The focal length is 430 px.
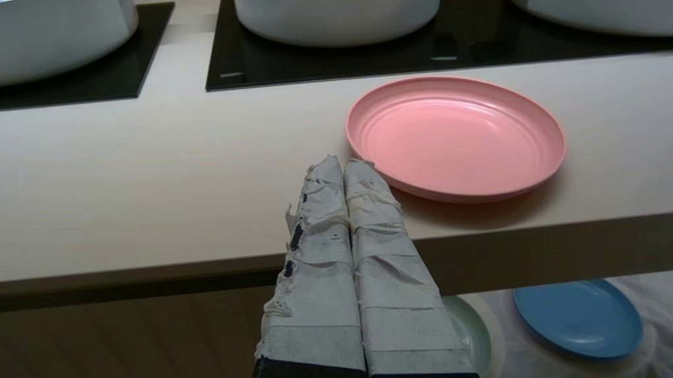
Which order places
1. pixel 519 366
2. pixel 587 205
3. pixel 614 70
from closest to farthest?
pixel 587 205, pixel 614 70, pixel 519 366

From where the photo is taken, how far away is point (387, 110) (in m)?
0.462

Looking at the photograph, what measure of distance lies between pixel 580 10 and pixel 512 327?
0.489 meters

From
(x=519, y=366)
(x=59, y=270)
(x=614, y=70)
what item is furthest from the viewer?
(x=519, y=366)

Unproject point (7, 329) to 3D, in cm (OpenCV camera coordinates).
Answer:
(-27.8, 11.9, 34.0)

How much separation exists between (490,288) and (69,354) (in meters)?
0.388

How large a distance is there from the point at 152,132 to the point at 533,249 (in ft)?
1.280

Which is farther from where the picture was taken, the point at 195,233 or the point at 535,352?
the point at 535,352

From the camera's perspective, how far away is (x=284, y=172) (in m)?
0.402

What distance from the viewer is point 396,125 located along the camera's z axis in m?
0.447

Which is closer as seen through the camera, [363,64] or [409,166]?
[409,166]

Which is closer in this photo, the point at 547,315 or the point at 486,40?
the point at 486,40

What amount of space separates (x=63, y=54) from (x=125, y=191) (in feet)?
0.946

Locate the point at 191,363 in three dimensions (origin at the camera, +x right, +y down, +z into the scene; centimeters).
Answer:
(-14.2, 17.1, 40.7)

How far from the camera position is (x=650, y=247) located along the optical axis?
393 millimetres

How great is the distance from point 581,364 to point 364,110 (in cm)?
56.3

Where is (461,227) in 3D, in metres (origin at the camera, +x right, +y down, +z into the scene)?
(0.098, 0.030, 0.347)

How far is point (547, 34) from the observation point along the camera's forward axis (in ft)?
2.054

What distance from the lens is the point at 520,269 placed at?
0.382 meters

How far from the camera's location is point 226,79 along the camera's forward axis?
1.788 feet

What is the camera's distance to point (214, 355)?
1.322 ft

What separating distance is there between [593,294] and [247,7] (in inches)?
29.27

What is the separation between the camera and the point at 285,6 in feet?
1.846
